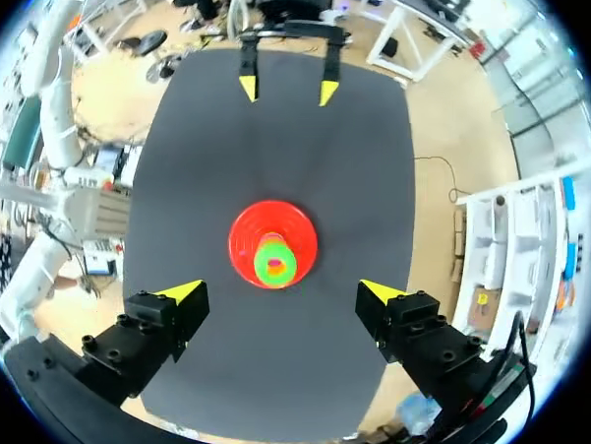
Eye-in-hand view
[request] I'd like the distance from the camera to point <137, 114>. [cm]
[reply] about 106.0 centimeters
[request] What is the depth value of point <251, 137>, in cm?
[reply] about 42.0 centimeters
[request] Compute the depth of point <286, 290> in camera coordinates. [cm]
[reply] about 40.8 centimeters
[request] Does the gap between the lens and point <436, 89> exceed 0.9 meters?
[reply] yes
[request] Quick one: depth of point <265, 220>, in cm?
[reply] about 38.9 centimeters
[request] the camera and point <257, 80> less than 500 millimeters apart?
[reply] yes
